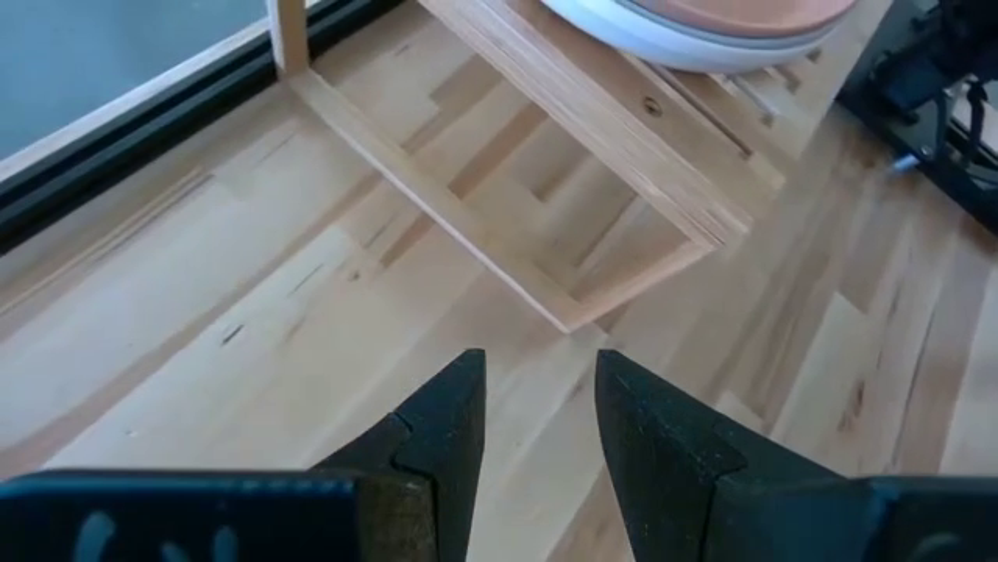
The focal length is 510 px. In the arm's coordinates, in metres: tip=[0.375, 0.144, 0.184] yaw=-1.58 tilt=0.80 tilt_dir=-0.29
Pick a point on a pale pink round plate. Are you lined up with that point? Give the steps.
Pale pink round plate: at (760, 24)
Spot straight below the gripper: (427, 453)
Gap right in the image ≈ 0.075 m
Gap up in the image ≈ 0.119 m
Image right, in the arm's axes = (cos(yaw), sin(yaw)) = (cos(-1.58), sin(-1.58)) = (-0.009, -1.000)
Image up, in the arm's axes = (-sin(yaw), cos(yaw)) = (1.000, -0.009)
Move = gap right * image right + gap up * image up = 0.075 * (-0.009, -1.000) + 0.119 * (1.000, -0.009) = (0.118, -0.076) m
New position = tip + move = (0.375, 0.144) + (0.118, -0.076) = (0.493, 0.068) m
Distance to move = sqrt(0.118^2 + (-0.076)^2) = 0.140 m
Lined up (within 0.02 m)? 0.140 >= 0.02, so no
